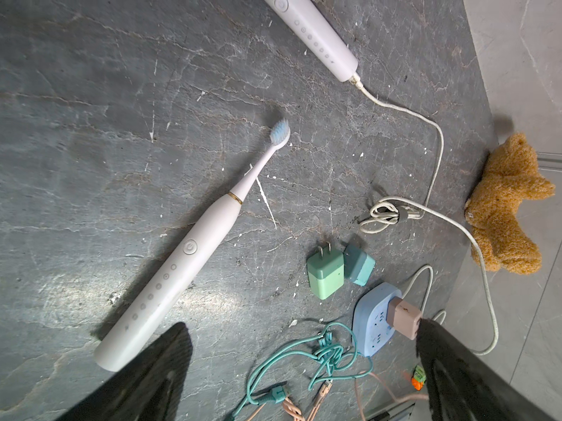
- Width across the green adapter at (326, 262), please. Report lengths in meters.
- 0.044 m
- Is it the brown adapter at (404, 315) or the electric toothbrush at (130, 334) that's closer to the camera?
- the electric toothbrush
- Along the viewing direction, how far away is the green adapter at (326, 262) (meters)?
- 0.274 m
